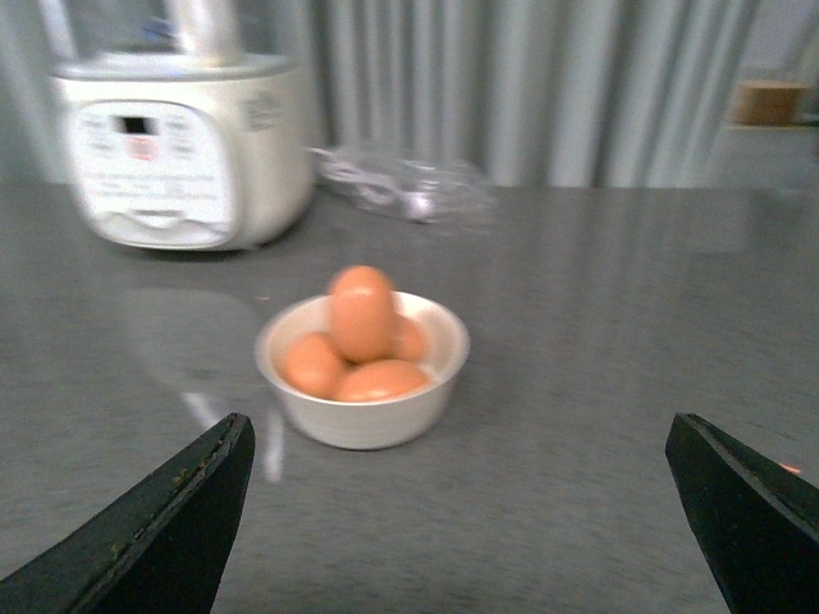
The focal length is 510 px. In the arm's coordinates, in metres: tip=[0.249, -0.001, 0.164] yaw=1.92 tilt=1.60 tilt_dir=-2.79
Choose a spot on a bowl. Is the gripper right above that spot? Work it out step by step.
Bowl: pixel (321, 420)
Where the gripper would land: below the image
Offset right in the image ≈ -0.057 m
Offset up in the image ≈ 0.135 m
Image right, in the arm's axes = (cos(yaw), sin(yaw)) = (cos(1.92), sin(1.92)) = (-0.342, 0.940)
Image up, in the arm's axes = (-sin(yaw), cos(yaw)) = (-0.940, -0.342)
Move = offset right × image right + offset up × image up = -0.057 × (-0.342, 0.940) + 0.135 × (-0.940, -0.342) = (-0.107, -0.100) m
Target = tip + move = (0.249, -0.001) + (-0.107, -0.100) = (0.142, -0.101) m
Length of the move = √((-0.107)² + (-0.100)²) = 0.146 m
Lined up (within 0.02 m)? 0.146 ≥ 0.02, so no
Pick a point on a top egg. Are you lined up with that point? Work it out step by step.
Top egg: pixel (361, 311)
Where the gripper would land: below the image
Offset right in the image ≈ -0.036 m
Offset up in the image ≈ 0.175 m
Image right, in the arm's axes = (cos(yaw), sin(yaw)) = (cos(1.92), sin(1.92)) = (-0.342, 0.940)
Image up, in the arm's axes = (-sin(yaw), cos(yaw)) = (-0.940, -0.342)
Move = offset right × image right + offset up × image up = -0.036 × (-0.342, 0.940) + 0.175 × (-0.940, -0.342) = (-0.152, -0.094) m
Target = tip + move = (0.249, -0.001) + (-0.152, -0.094) = (0.097, -0.095) m
Length of the move = √((-0.152)² + (-0.094)²) = 0.179 m
Lined up (within 0.02 m)? 0.179 ≥ 0.02, so no
